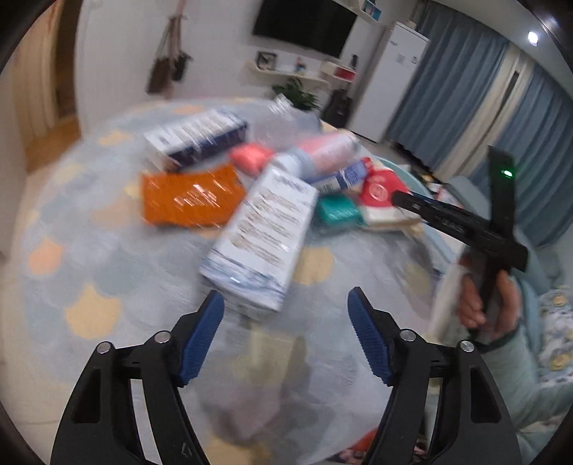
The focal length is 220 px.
the point at (327,329) depth beyond the point at (314,400)	4.0 cm
camera distance the point at (414,120) minus the point at (368,274)	199.7 cm
the point at (327,329) → the point at (312,257) length	7.2 cm
farther one between the point at (210,77) and the point at (312,257)	the point at (210,77)
